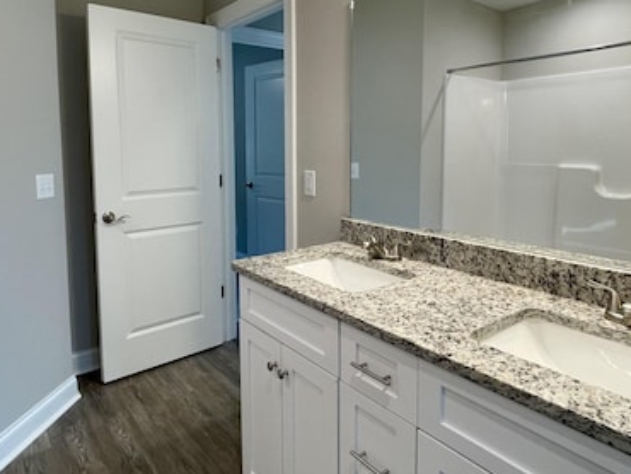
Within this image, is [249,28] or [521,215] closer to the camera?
[521,215]

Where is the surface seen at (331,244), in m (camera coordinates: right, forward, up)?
(0.06, 1.91, -0.02)

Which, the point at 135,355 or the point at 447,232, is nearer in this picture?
the point at 447,232

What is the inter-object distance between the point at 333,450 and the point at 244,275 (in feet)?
1.93

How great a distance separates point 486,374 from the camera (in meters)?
0.85

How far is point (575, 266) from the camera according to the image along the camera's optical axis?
1.23 meters

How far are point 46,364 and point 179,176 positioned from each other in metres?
1.15

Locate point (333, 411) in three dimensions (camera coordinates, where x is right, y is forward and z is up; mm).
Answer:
(42, 1260, -457)

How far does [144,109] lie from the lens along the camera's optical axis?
2.33m

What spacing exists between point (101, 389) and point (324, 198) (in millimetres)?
1612

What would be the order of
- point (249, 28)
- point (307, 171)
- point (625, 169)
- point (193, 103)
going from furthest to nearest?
point (249, 28) > point (193, 103) > point (307, 171) > point (625, 169)

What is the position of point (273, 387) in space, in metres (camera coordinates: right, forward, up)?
(-0.14, 1.49, -0.47)

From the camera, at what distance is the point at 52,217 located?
205 centimetres

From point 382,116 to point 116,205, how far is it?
1505 mm

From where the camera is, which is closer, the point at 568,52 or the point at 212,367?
the point at 568,52

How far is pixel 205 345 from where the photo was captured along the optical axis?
287cm

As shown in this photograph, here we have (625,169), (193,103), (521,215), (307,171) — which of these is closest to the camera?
(625,169)

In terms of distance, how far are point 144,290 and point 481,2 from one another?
2180mm

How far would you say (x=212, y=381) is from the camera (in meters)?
2.55

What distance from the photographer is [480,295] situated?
1272mm

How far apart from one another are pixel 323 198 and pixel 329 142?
0.26 meters

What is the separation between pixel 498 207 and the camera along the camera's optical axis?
144 cm

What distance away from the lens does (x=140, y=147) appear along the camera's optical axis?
235cm
